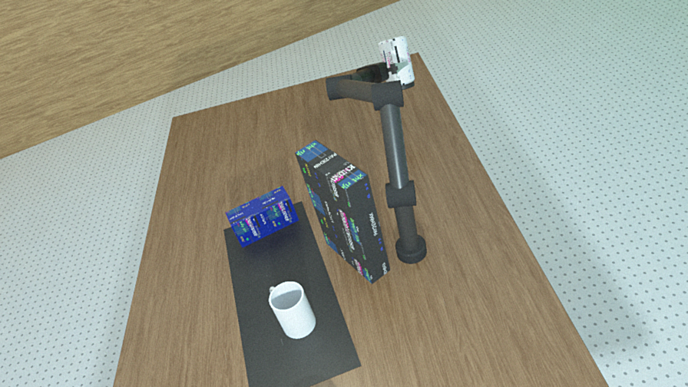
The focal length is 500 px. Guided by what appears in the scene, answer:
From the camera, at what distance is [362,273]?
1208 millimetres

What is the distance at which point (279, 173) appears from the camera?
1.581 metres

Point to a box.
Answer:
[262, 216]

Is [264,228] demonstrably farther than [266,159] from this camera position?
No

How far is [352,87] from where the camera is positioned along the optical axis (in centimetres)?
115.4

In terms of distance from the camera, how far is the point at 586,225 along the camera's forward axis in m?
2.137

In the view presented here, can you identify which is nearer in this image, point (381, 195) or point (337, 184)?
point (337, 184)

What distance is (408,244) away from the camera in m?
1.182

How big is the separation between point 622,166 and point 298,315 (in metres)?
1.919

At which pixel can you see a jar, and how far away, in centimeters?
[398, 54], 144.4 centimeters

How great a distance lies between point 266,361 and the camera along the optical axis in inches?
43.26

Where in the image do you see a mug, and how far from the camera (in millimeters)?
[296,316], 1073 millimeters

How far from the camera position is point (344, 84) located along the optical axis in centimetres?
119.3

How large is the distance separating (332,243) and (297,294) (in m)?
0.184

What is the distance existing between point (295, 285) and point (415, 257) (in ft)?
0.963

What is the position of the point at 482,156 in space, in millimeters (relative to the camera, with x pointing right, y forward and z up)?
(714, 2595, 192)

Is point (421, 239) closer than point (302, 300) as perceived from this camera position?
No

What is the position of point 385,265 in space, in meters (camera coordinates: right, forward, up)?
(0.099, 1.188, -0.169)

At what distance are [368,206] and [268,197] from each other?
407 mm

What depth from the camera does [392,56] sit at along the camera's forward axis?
4.746ft
